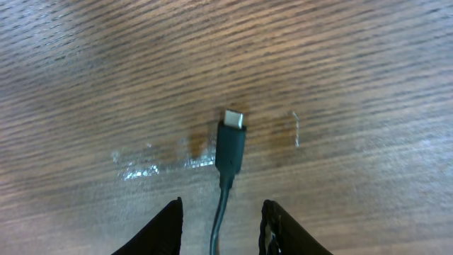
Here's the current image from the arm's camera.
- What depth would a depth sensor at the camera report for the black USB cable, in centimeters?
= 10
